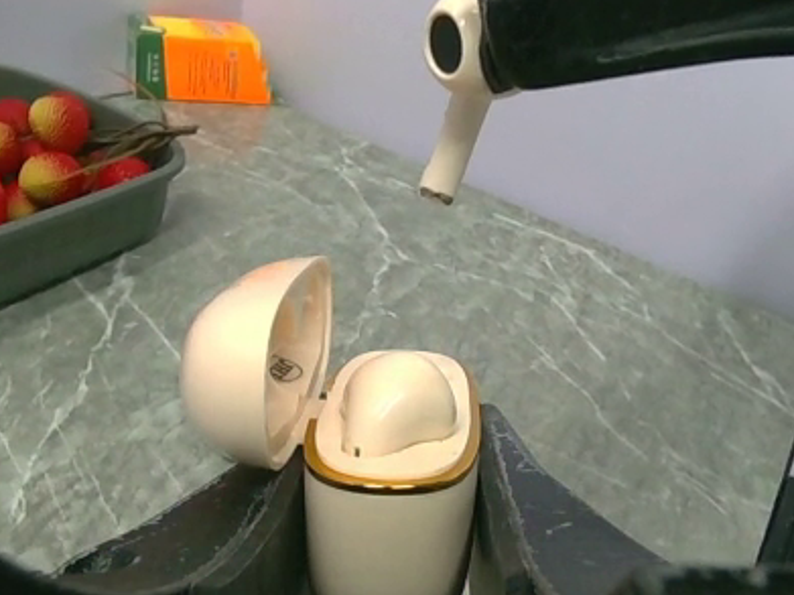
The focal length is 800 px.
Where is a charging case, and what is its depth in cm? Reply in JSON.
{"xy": [388, 439], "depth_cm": 9.6}
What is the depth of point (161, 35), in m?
0.79
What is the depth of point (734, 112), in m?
0.69
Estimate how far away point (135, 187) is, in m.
0.52
